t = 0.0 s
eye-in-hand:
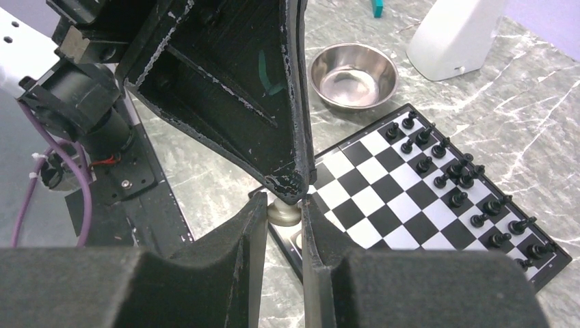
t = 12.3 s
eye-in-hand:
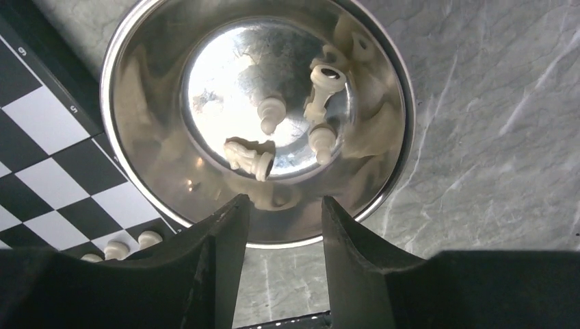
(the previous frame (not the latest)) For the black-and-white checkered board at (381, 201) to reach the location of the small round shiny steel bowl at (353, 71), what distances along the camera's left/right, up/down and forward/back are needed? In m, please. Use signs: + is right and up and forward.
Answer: -0.012, 0.205, 0.123
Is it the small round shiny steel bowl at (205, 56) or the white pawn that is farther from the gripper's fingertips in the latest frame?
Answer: small round shiny steel bowl
